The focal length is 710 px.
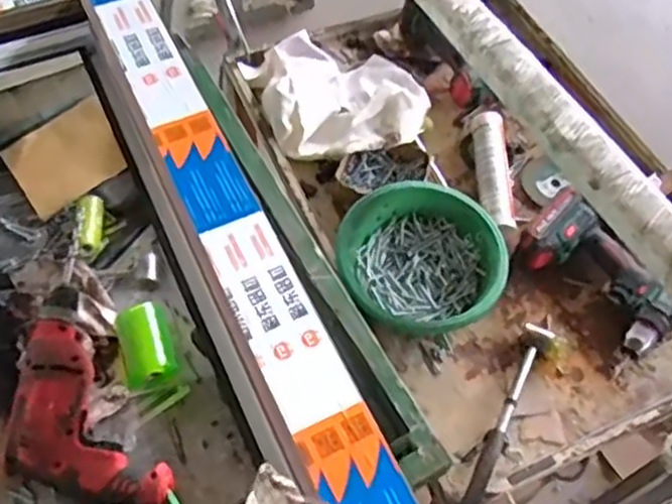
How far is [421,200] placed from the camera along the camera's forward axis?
1031mm

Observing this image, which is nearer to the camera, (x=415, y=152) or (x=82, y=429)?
(x=82, y=429)

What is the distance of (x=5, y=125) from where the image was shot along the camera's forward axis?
1001mm

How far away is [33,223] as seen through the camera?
0.964 metres

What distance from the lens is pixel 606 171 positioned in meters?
0.832

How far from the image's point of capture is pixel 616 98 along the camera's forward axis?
266.5cm

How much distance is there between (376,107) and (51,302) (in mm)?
550

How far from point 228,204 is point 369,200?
0.359 meters

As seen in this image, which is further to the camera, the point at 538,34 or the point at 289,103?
the point at 538,34

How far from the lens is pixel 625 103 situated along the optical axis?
8.658ft

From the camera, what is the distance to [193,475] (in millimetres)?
789

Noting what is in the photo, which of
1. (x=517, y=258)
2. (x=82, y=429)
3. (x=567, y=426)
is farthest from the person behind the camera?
(x=517, y=258)

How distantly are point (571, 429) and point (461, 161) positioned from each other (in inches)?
17.60

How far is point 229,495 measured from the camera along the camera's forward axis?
0.775 m

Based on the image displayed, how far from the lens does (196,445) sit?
0.808 meters

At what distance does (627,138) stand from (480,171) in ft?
0.894

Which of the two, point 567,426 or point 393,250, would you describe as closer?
point 567,426

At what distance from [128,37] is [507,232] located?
57.2cm

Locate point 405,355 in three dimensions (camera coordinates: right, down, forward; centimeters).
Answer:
(9.3, 13.8, 94.8)

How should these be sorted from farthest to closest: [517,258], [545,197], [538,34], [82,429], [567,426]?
[538,34] → [545,197] → [517,258] → [567,426] → [82,429]

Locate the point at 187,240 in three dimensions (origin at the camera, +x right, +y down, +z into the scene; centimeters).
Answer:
(-14.4, -1.1, 69.2)

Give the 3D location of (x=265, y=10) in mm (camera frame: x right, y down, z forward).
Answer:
(-216, -738, 2179)

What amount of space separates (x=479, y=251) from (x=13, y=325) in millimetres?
614
